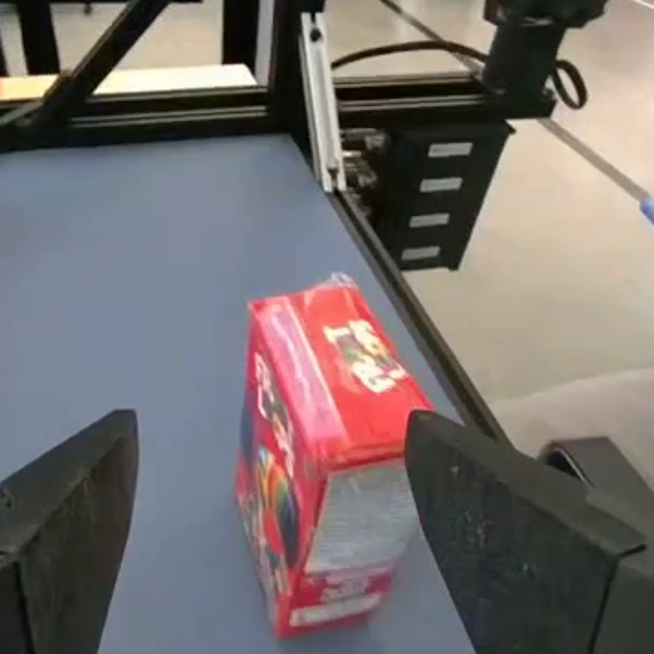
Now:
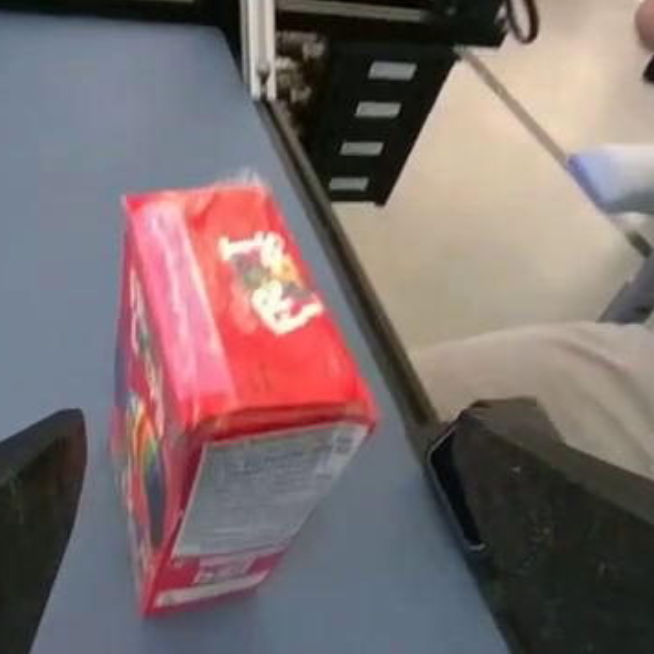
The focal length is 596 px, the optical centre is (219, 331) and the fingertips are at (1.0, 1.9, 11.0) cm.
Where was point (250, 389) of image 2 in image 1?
[359, 433]
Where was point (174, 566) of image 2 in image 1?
[306, 583]
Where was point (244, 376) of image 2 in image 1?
[354, 424]
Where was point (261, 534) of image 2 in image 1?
[375, 550]
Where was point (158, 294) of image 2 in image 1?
[284, 369]
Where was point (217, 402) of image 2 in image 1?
[336, 443]
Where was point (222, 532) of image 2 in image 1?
[345, 548]
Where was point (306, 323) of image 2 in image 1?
[395, 384]
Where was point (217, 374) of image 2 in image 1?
[334, 424]
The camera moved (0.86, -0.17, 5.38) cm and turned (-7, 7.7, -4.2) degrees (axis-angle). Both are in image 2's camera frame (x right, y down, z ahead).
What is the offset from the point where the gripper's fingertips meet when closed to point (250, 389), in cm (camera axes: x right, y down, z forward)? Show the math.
Match in image 1: (359, 433)
Lens distortion: small
With the camera's turn undone = (359, 433) rotated by (7, -7.7, 4.2) degrees = (270, 365)
Parallax in y = 365 − 389 = -24 px
Pixels from centre = 365 − 331 = 34 px
Depth = (focal length × move down − pixels from centre × move ahead) / parallax = (596 × (-0.17) − 34 × 5.38) / (-24) = (-101.32 − 182.92) / (-24) = -284.24 / (-24) = 11.8 cm
Right of the camera = (x − centre x) × depth / focal length = (250 − 219) × 11.8 / 596 = 0.6 cm
Down from the camera = (y − centre y) × depth / focal length = (389 − 331) × 11.8 / 596 = 1.1 cm
From the fingertips = (right, down, depth) − fingertips = (0.6, 1.1, 11.8) − (1.0, 1.9, 11.0) = (-0.4, -0.8, 0.8) cm
Between the fingers? maybe
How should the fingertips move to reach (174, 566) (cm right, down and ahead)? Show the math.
Match in image 1: (306, 583)
Lens distortion: small
With the camera's turn undone = (306, 583) rotated by (7, -7.7, 4.2) degrees = (208, 502)
Parallax in y = 502 − 566 = -64 px
Pixels from centre = 502 − 331 = 171 px
Depth = (focal length × move down − pixels from centre × move ahead) / parallax = (596 × (-0.17) − 171 × 5.38) / (-64) = (-101.32 − 919.98) / (-64) = -1021.3 / (-64) = 16.0 cm
Right of the camera = (x − centre x) × depth / focal length = (174 − 219) × 16.0 / 596 = -1.2 cm
Down from the camera = (y − centre y) × depth / focal length = (566 − 331) × 16.0 / 596 = 6.3 cm
From the fingertips = (right, down, depth) − fingertips = (-1.2, 6.3, 16.0) − (1.0, 1.9, 11.0) = (-2.2, 4.4, 5.0) cm
Between the fingers? no
